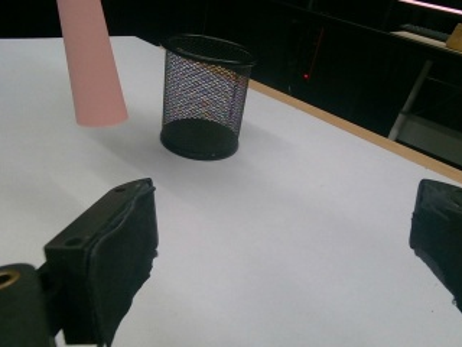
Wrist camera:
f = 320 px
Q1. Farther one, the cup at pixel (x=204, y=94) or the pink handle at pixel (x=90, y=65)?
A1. The cup

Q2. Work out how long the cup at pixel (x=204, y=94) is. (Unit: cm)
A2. 12 cm

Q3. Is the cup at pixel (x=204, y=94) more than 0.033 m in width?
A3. Yes

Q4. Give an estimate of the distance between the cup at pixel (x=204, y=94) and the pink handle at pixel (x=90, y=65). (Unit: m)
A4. 0.11 m

